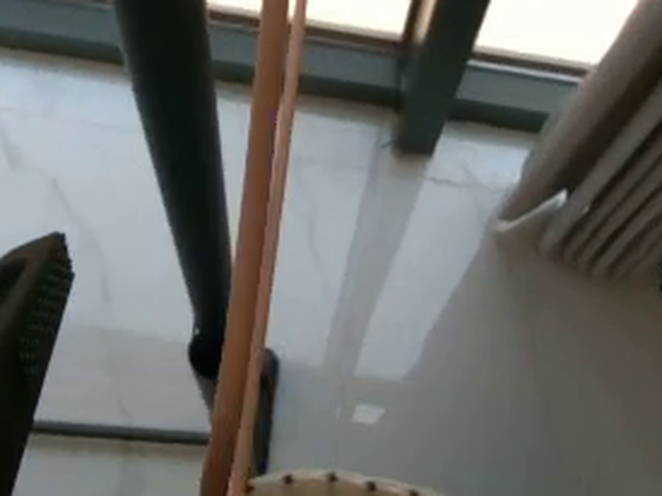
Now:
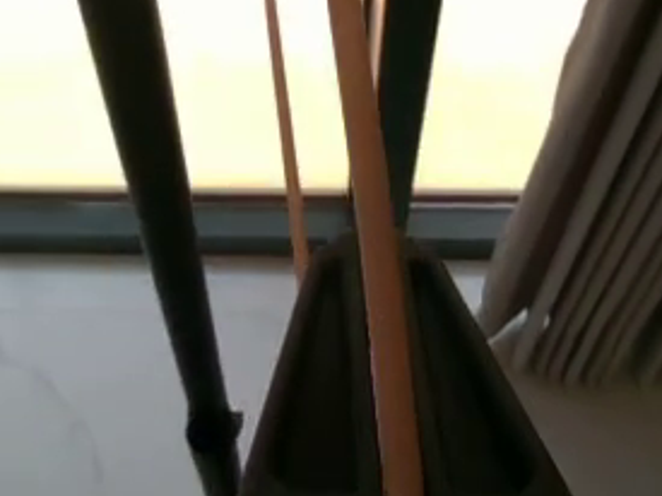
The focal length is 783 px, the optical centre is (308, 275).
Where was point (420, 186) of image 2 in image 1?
[483, 44]
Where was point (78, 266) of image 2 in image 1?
[106, 75]
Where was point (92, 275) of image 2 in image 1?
[120, 88]
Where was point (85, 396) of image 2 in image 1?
[100, 215]
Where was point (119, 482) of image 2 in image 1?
[125, 307]
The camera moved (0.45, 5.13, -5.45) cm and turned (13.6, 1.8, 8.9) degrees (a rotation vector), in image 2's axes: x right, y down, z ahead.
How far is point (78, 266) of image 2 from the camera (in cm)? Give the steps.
In image 1: (106, 75)
Lens distortion: small
Without the rotation = (106, 75) rotated by (-13.6, -1.8, -8.9) degrees = (71, 298)
Shift in y = 298 − 266 = 32 px
Pixels from centre = 298 − 275 = 23 px
Depth = (focal length × move down − pixels from centre × move ahead) / shift = (783 × 5.13 − 23 × (-5.45)) / 32 = (4016.79 − (-125.35)) / 32 = 4142.14 / 32 = 129.4 cm
